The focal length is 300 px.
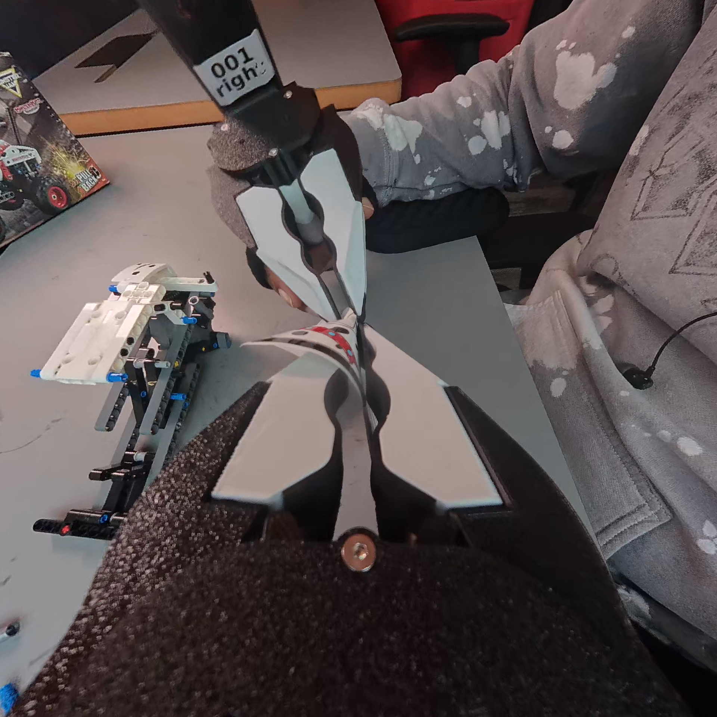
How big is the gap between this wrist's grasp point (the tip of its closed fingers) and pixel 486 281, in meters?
0.203

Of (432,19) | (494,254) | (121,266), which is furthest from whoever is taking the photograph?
(432,19)

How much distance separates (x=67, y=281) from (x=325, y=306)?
0.369m

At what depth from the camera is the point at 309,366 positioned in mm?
105

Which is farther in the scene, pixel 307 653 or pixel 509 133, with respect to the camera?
pixel 509 133

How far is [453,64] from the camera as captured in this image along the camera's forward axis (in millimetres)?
720

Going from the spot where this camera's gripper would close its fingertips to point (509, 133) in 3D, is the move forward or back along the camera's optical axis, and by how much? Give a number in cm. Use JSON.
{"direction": "forward", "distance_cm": 14.1}

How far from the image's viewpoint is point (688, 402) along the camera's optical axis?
0.174 m

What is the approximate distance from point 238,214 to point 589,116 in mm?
294

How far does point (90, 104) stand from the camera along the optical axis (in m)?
0.535

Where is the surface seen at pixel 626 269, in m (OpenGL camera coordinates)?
(0.175, 0.058, -0.196)

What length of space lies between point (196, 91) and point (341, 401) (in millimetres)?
702

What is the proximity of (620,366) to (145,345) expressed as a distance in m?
0.341

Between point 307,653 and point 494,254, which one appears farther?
point 494,254

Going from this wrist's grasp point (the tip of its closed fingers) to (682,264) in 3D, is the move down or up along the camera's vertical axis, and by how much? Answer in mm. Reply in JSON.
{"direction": "up", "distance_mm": 38}

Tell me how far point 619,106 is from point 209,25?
0.296 m

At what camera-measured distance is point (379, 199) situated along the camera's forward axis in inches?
12.28

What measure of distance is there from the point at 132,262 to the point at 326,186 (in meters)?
0.307

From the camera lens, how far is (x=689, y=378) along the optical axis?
0.177m

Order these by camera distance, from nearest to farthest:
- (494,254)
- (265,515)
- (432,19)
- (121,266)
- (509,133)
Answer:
(265,515) < (509,133) < (121,266) < (494,254) < (432,19)

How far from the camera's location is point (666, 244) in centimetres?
17.5

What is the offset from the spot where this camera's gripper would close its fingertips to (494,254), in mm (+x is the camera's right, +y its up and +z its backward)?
(183, 126, -252)

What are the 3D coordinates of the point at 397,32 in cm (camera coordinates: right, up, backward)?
(8.3, 69.3, -63.9)

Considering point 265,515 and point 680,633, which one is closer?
point 265,515

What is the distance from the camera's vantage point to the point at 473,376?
0.802ft

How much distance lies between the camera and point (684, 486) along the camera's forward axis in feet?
0.558

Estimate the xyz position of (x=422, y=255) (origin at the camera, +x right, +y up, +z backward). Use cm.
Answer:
(6.9, 11.1, -32.4)
